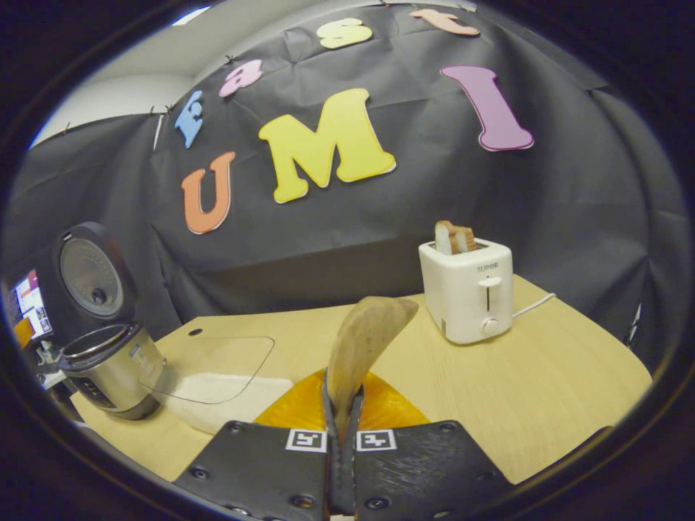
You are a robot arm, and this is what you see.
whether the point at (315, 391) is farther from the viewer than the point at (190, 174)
No
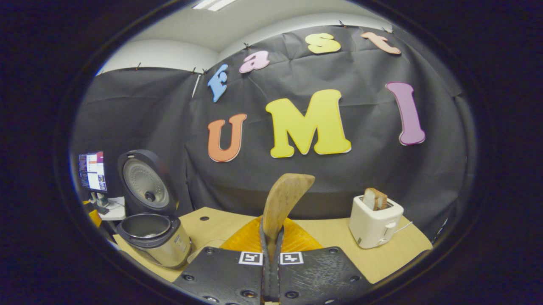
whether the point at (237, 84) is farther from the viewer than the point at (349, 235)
Yes
